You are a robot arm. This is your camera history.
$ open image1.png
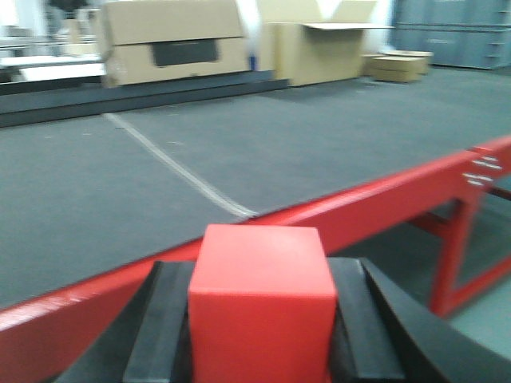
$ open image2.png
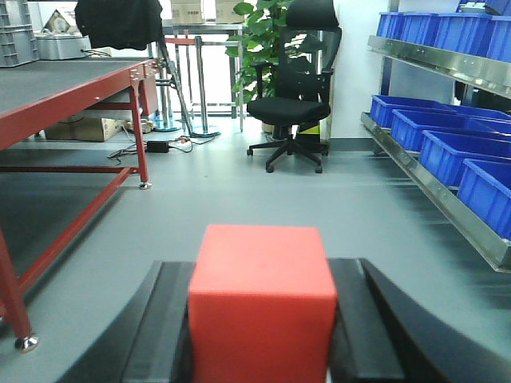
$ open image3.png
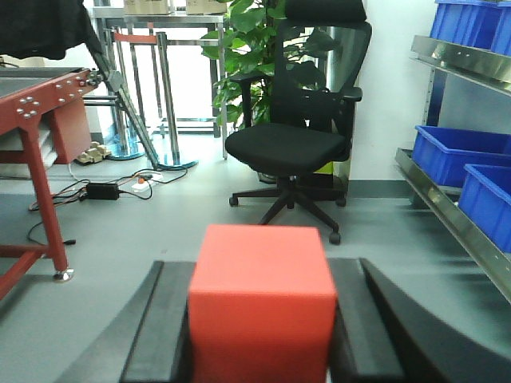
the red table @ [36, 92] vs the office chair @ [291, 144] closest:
the red table
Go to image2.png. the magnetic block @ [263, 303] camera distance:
9 cm
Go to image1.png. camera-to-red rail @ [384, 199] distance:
78 cm
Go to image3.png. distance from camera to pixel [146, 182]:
253 cm
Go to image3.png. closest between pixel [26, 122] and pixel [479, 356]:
pixel [479, 356]
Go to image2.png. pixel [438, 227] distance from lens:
207 cm
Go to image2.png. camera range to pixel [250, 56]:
363 cm
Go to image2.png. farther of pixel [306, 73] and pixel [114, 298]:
pixel [306, 73]
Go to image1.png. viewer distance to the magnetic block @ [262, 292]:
9 cm
